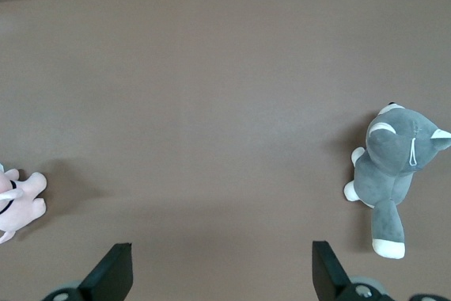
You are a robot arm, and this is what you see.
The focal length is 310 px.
In the wrist camera image, the vertical offset of the grey husky plush @ (403,140) from the gripper's pointing line is 14 millimetres up.
The gripper's remaining advance to be level with the grey husky plush @ (403,140) is 331 millimetres.
Laterally, the grey husky plush @ (403,140) lies away from the gripper tips by 274 millimetres to the right.
